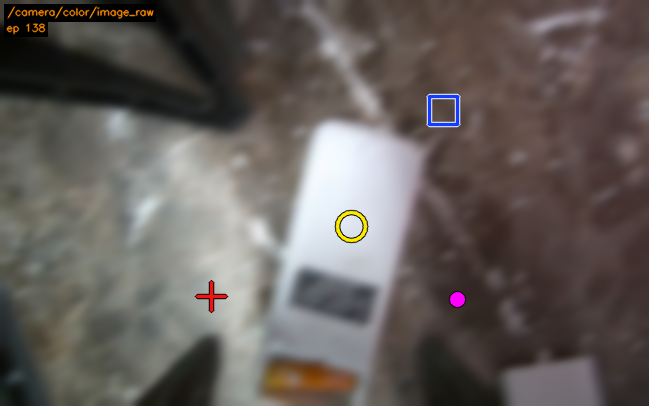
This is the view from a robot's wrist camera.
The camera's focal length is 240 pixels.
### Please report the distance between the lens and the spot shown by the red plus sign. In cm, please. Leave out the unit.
12.5

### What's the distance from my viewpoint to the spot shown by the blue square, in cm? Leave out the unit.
13.0

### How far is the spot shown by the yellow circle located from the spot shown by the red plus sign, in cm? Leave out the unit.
8.2

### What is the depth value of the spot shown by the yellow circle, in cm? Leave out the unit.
11.1

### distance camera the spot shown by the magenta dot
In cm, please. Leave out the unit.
13.2

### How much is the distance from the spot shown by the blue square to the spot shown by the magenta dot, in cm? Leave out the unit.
9.4

